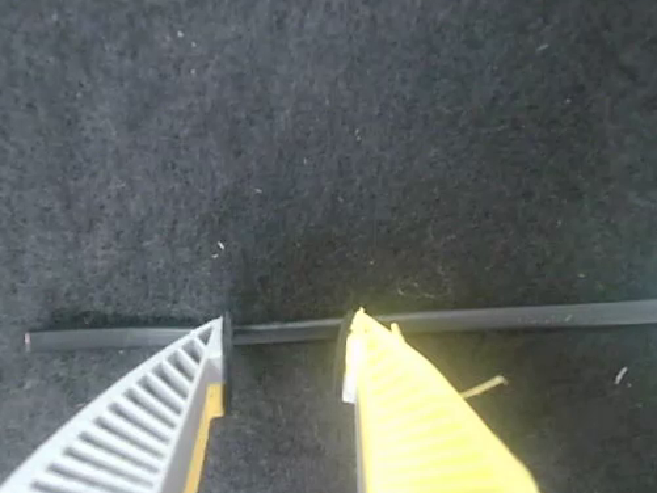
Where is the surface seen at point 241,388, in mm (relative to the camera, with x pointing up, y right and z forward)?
(-31, -19, 129)

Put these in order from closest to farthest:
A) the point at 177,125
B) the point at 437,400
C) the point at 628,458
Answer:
the point at 437,400
the point at 177,125
the point at 628,458

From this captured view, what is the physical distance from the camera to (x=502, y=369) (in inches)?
5.17

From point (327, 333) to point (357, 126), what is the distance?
0.043 m

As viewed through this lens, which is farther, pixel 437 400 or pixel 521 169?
pixel 521 169

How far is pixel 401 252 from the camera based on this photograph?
12.4 centimetres

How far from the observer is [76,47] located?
0.111 meters

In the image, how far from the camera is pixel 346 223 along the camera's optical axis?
0.122 m

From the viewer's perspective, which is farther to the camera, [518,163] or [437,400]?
[518,163]

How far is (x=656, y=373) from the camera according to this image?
0.133m

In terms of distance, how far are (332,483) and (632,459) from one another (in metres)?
0.067

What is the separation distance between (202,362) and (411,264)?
4.7 centimetres

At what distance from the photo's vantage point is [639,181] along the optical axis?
12.4 centimetres

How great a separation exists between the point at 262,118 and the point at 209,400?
0.054 m

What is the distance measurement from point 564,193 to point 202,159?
0.072 metres

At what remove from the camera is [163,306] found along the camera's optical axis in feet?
0.405

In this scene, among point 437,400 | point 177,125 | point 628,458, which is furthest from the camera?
point 628,458

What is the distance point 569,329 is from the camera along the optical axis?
130mm

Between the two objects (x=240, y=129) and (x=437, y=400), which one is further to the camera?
(x=240, y=129)

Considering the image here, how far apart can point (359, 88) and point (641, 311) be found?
2.89 inches

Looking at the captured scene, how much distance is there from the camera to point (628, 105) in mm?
120

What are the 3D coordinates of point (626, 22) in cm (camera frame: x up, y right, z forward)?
(4.2, 5.5, 11.6)

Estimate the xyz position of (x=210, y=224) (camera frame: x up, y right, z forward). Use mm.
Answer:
(4, -24, 120)
